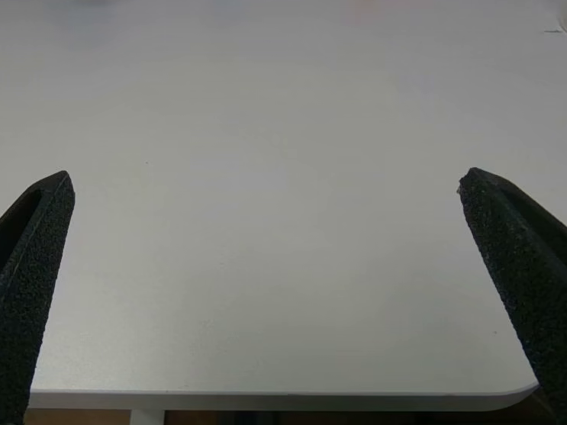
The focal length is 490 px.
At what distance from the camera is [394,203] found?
29.7 cm

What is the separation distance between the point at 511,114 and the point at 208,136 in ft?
0.712

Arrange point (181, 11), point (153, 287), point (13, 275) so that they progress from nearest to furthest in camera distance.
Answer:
point (13, 275) < point (153, 287) < point (181, 11)

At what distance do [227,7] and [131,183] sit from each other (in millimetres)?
250

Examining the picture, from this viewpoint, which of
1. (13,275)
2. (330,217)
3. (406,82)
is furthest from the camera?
(406,82)

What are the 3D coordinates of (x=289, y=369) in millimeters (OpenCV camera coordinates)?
(2, 70, 222)

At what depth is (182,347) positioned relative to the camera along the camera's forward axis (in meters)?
0.225

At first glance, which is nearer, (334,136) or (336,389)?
(336,389)

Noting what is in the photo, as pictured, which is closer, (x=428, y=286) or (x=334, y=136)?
(x=428, y=286)

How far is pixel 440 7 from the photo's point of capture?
48.2 cm

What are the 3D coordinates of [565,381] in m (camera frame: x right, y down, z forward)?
(0.046, 0.028, 0.087)

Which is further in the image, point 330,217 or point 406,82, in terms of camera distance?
point 406,82

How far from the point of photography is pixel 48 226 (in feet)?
0.324

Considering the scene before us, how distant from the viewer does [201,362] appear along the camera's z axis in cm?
22.1

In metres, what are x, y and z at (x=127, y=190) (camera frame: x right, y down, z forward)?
(-0.095, -0.013, 0.290)

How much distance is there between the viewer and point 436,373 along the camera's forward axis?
227 millimetres

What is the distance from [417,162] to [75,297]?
22.0cm

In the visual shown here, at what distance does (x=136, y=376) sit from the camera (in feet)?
0.702

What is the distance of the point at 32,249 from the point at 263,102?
28.4 cm

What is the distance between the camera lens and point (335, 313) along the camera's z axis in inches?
9.59

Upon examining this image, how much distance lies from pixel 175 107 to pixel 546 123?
26.0 cm

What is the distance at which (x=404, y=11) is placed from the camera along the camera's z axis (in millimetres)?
473

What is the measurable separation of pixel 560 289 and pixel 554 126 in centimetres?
31.3
